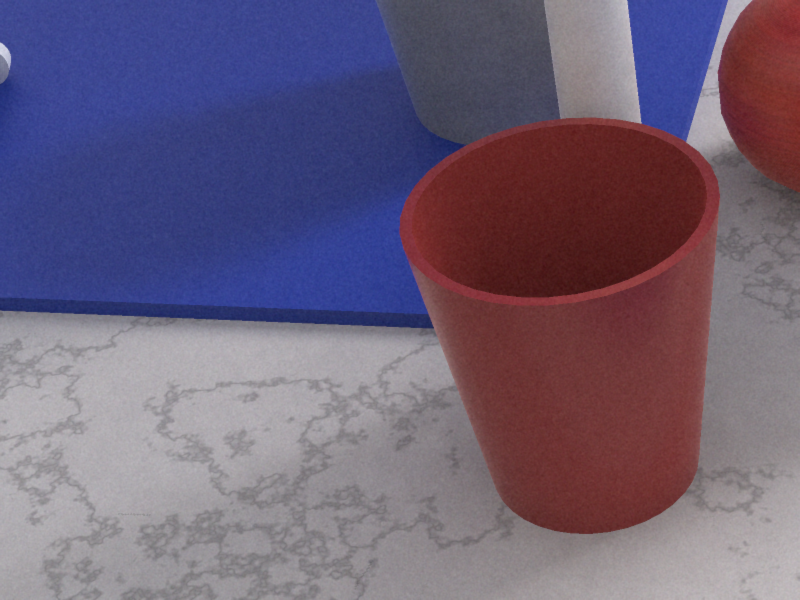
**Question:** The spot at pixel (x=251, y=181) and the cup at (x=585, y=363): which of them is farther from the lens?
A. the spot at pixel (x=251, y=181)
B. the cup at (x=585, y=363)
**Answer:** A

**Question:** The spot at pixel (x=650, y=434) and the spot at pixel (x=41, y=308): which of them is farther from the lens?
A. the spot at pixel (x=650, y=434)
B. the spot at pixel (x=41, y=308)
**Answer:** B

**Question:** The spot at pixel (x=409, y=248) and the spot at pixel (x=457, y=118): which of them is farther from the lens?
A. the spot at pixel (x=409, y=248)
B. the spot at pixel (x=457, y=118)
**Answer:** B

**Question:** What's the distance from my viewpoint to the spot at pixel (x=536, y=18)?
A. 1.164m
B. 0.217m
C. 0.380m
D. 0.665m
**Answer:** D

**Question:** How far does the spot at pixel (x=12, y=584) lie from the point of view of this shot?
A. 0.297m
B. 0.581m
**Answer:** B

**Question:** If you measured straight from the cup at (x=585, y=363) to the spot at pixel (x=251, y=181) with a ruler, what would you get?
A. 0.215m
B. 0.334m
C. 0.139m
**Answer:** A

